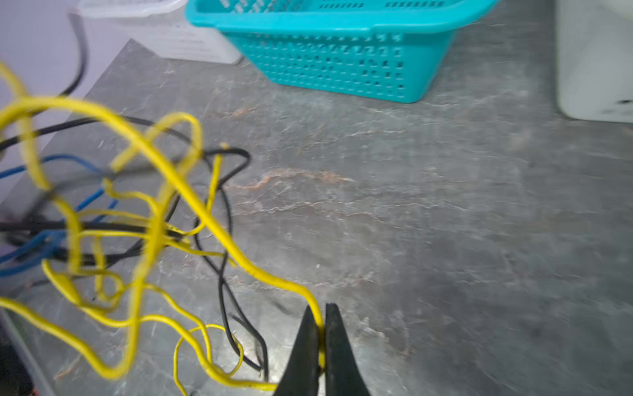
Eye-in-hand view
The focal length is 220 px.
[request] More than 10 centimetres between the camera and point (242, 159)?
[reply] yes
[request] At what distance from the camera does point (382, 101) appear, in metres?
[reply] approx. 0.24 metres
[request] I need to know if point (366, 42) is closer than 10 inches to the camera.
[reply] yes
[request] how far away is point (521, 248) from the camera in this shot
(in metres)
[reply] approx. 0.16 metres
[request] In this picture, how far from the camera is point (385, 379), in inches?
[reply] approx. 6 inches
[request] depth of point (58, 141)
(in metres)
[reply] approx. 0.42 metres
